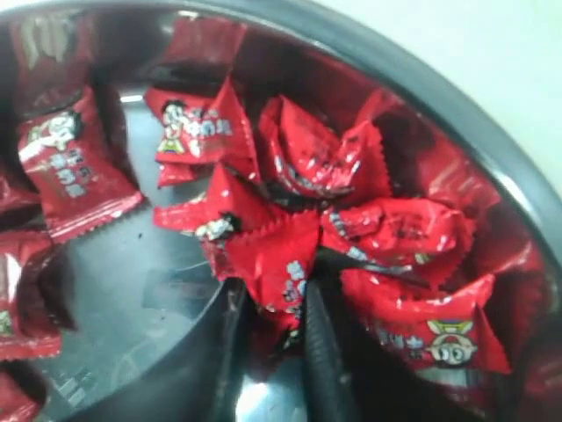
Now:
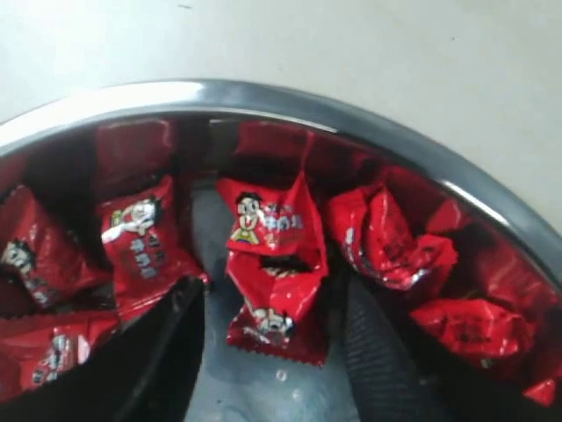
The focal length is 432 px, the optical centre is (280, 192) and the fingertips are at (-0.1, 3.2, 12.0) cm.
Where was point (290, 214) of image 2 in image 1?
[215, 118]
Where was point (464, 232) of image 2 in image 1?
[395, 123]
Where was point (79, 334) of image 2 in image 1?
[9, 255]
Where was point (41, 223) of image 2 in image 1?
out of view
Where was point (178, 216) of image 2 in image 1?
[109, 134]
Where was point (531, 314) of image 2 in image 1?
[471, 211]
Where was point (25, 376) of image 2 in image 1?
out of view
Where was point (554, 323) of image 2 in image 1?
[495, 222]
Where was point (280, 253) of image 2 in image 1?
[206, 160]
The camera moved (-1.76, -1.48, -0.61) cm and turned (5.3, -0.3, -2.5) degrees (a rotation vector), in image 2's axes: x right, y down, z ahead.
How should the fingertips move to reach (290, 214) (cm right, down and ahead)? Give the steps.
Same point in image 1: (215, 118)
Lens distortion: small
With the camera's turn undone = (215, 118) rotated by (-5.3, 0.3, 2.5) degrees = (220, 156)
Shift in x = 220 - 290 = -70 px
Pixels from centre = 220 - 280 = -60 px
Depth = (focal length × move right - pixels from centre × move ahead) / shift = (432 × (-1.76) - (-60) × (-0.61)) / (-70) = (-760.32 - 36.6) / (-70) = -796.92 / (-70) = 11.4 cm
Right of the camera = (x - centre x) × depth / focal length = (290 - 280) × 11.4 / 432 = 0.3 cm
Down from the camera = (y - centre y) × depth / focal length = (214 - 192) × 11.4 / 432 = 0.6 cm
From the fingertips = (right, down, depth) - fingertips = (0.3, 0.6, 11.4) - (-0.1, 3.2, 12.0) = (0.4, -2.6, -0.6) cm
Is that point where the fingertips would close? no
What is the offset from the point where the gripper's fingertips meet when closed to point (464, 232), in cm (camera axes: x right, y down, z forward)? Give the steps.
Same point in image 1: (395, 123)
Lens distortion: small
With the camera's turn undone = (395, 123) rotated by (-5.3, 0.3, 2.5) degrees = (398, 168)
Shift in x = 398 - 464 = -66 px
Pixels from centre = 398 - 280 = 118 px
Depth = (focal length × move right - pixels from centre × move ahead) / shift = (432 × (-1.76) - 118 × (-0.61)) / (-66) = (-760.32 - (-71.98)) / (-66) = -688.34 / (-66) = 10.4 cm
Right of the camera = (x - centre x) × depth / focal length = (464 - 280) × 10.4 / 432 = 4.4 cm
Down from the camera = (y - centre y) × depth / focal length = (232 - 192) × 10.4 / 432 = 1.0 cm
From the fingertips = (right, down, depth) - fingertips = (4.4, 1.0, 10.4) - (-0.1, 3.2, 12.0) = (4.5, -2.2, -1.6) cm
Is that point where the fingertips would close? no
